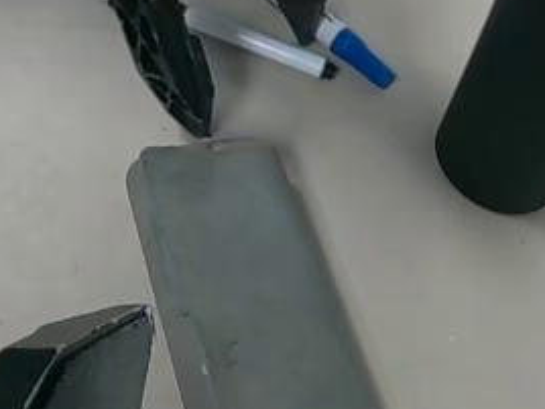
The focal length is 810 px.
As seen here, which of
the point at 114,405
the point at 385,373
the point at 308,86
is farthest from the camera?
the point at 308,86

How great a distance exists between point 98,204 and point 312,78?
0.362 ft

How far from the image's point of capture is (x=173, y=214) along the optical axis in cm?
27.9

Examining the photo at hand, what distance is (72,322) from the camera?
96mm

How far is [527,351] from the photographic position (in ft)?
0.951

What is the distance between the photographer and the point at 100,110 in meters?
0.320

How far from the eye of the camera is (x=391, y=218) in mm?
313

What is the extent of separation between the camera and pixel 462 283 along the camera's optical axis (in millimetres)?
302

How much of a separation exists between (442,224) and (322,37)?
0.325 feet

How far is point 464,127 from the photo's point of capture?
30.8 centimetres

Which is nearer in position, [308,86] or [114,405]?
[114,405]

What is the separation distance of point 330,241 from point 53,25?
0.148m

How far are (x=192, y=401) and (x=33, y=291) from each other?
0.217ft

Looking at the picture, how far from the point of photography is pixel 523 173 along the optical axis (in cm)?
30.2

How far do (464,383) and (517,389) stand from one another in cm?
2.0

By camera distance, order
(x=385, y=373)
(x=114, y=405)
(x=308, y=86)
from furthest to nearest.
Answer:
(x=308, y=86), (x=385, y=373), (x=114, y=405)

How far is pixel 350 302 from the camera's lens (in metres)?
0.287

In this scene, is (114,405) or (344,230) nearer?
(114,405)

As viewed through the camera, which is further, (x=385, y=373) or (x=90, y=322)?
(x=385, y=373)

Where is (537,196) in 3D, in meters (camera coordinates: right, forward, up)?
(0.107, 0.316, 0.003)

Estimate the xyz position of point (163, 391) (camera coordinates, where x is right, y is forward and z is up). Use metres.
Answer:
(-0.035, 0.259, -0.061)

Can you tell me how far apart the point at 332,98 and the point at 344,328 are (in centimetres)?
11.4

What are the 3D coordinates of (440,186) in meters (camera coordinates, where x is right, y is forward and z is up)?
(0.069, 0.327, 0.007)
